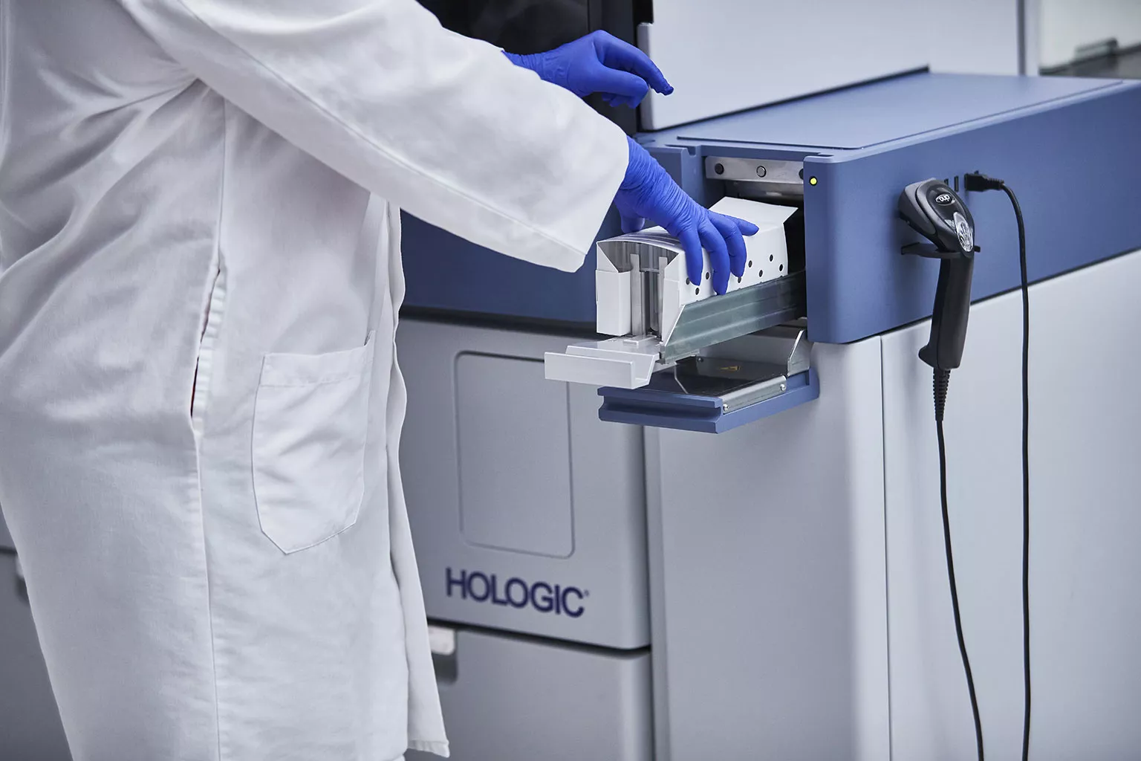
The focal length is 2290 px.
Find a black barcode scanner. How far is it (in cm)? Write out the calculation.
Pixel: (954, 264)
Opposite edges: (934, 179), (951, 368)
Span in pixels = √((951 - 934)² + (368 - 179)²) = 190 px
Actual span ≈ 17.9 cm
Distance = focal length · actual span / span in pixels = 2290 · 17.9 / 190 = 215.7 cm
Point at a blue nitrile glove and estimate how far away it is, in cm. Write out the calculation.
Pixel: (598, 68)
Opposite edges: (504, 53), (672, 88)
Span in pixels = √((672 - 504)² + (88 - 53)²) = 172 px
Actual span ≈ 16.4 cm
Distance = focal length · actual span / span in pixels = 2290 · 16.4 / 172 = 218.3 cm
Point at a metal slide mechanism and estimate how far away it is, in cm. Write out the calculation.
Pixel: (695, 334)
Opposite edges: (547, 368), (802, 306)
Span in pixels = √((802 - 547)² + (368 - 306)²) = 262 px
Actual span ≈ 24.3 cm
Distance = focal length · actual span / span in pixels = 2290 · 24.3 / 262 = 212.4 cm
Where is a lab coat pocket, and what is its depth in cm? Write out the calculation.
Pixel: (312, 443)
Opposite edges: (296, 550), (323, 354)
Span in pixels = √((323 - 296)² + (550 - 354)²) = 198 px
Actual span ≈ 17.6 cm
Distance = focal length · actual span / span in pixels = 2290 · 17.6 / 198 = 203.6 cm
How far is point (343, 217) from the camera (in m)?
2.068
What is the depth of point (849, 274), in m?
2.135
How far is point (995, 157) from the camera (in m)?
2.261
